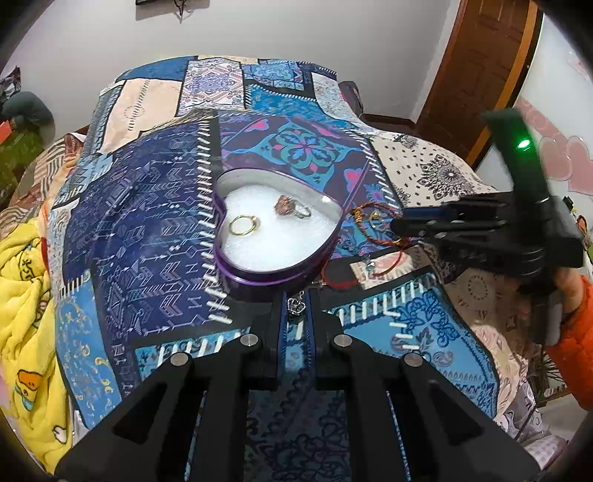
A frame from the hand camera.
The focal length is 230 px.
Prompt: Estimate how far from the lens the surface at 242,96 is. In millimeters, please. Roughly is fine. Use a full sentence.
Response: The surface at 242,96 sits 483mm from the camera.

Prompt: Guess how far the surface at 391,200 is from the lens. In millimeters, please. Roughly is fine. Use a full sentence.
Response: Looking through the camera, the surface at 391,200 is about 254mm away.

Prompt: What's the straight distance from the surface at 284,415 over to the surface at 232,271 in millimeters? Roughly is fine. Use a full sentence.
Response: The Euclidean distance from the surface at 284,415 to the surface at 232,271 measures 88mm.

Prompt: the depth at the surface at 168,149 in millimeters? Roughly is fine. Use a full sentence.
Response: Seen from the camera, the surface at 168,149 lies at a depth of 201mm.

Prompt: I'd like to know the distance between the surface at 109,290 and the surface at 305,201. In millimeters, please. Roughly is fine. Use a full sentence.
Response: The Euclidean distance from the surface at 109,290 to the surface at 305,201 measures 179mm.

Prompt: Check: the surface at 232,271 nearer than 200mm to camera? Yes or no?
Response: yes

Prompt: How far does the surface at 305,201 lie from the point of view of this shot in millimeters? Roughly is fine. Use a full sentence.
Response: The camera sees the surface at 305,201 at a depth of 184mm.

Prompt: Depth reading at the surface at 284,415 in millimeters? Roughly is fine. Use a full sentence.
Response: In this image, the depth of the surface at 284,415 is roughly 98mm.

